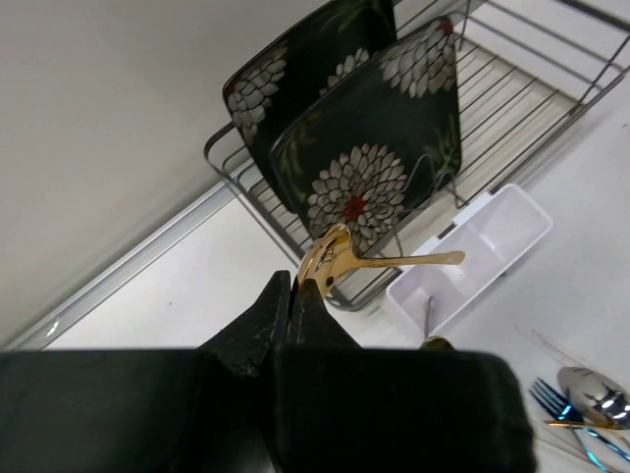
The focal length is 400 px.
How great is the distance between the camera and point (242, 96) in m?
0.353

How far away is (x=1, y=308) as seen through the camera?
50.8cm

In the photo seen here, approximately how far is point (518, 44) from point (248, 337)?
66.1 cm

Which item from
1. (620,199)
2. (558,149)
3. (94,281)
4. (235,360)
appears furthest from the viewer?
(94,281)

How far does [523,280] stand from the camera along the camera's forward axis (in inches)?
17.75

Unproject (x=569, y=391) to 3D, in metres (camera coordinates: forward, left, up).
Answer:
(0.396, -0.254, -0.155)

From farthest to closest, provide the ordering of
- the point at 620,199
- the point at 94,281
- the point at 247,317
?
the point at 94,281 → the point at 620,199 → the point at 247,317

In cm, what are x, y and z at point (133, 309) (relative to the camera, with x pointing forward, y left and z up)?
(52.6, 24.1, -9.7)

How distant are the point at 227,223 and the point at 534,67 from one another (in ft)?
1.511

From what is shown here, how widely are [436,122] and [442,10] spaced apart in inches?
9.72

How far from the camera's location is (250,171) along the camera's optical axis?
1.722 feet

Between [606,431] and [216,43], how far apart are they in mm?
559

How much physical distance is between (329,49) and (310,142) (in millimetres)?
117

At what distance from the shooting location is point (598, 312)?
16.62 inches

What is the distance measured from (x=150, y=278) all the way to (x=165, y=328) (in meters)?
0.077

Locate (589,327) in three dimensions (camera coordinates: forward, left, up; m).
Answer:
(0.418, -0.289, -0.096)

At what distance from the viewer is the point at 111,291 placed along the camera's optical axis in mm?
546

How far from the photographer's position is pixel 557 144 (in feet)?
1.681

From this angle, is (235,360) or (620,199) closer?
(235,360)

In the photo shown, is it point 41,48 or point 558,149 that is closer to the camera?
point 41,48

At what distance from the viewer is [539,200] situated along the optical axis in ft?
1.594

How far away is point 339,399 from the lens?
31 millimetres

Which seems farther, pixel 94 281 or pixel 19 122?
pixel 94 281
